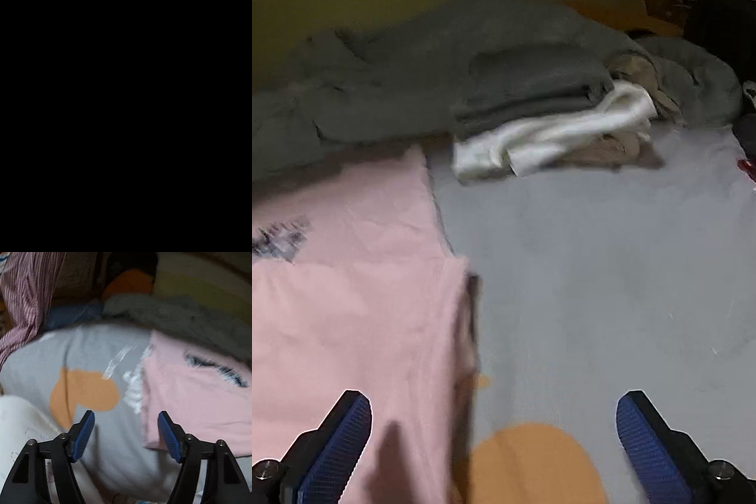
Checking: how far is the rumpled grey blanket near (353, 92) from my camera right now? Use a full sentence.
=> Seen from the camera, the rumpled grey blanket near (353, 92) lies at a depth of 0.587 metres.
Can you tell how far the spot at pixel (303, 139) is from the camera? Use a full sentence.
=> Measured from the camera, the spot at pixel (303, 139) is 0.587 metres away.
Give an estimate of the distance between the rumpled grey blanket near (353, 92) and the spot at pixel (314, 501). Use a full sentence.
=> The real-world distance between the rumpled grey blanket near (353, 92) and the spot at pixel (314, 501) is approximately 0.672 metres.
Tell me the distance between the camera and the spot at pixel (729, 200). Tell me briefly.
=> The spot at pixel (729, 200) sits 0.264 metres from the camera.
